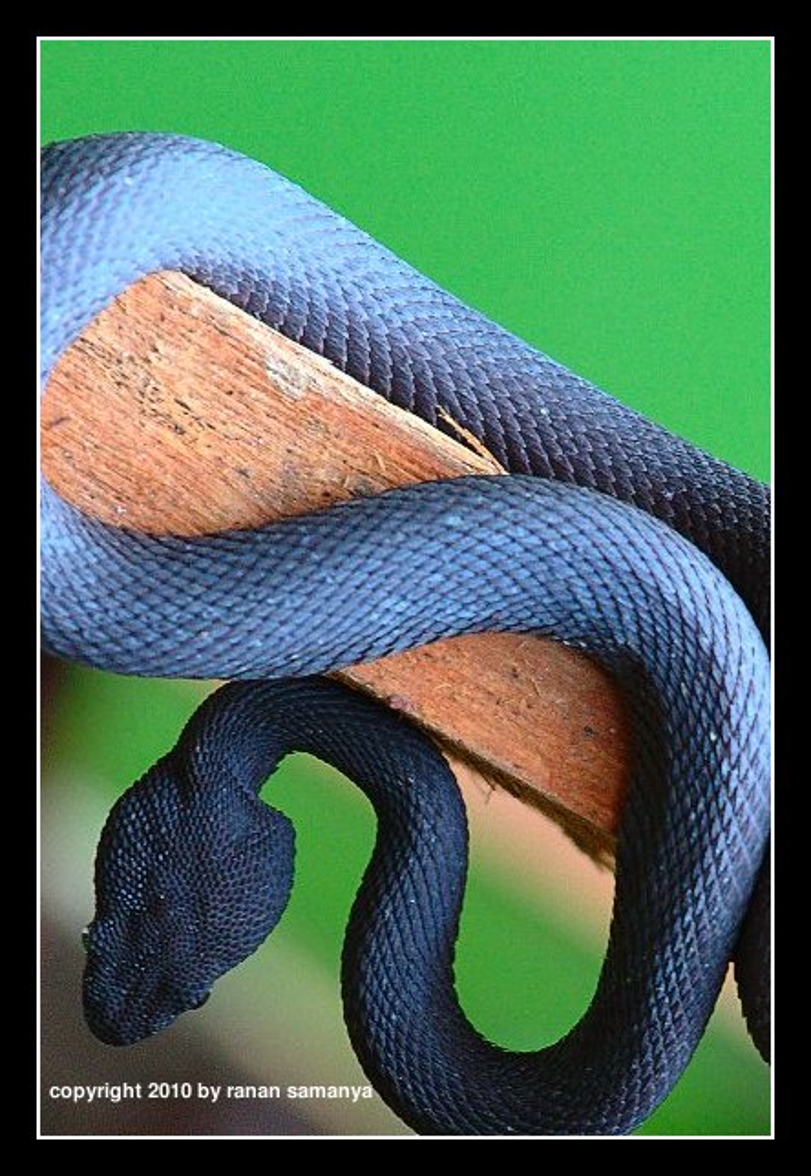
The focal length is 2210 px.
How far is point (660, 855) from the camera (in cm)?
33.8
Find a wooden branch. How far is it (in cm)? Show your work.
Position in the image: (305, 450)
Edges: (97, 324), (618, 789)
Size in pixels = √((618 - 97)² + (789 - 324)²) = 698 px
True size ≈ 10.5 cm
Depth = focal length × true size / size in pixels = 2210 × 10.5 / 698 = 33.2 cm
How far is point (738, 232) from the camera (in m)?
0.357
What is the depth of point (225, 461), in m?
0.331
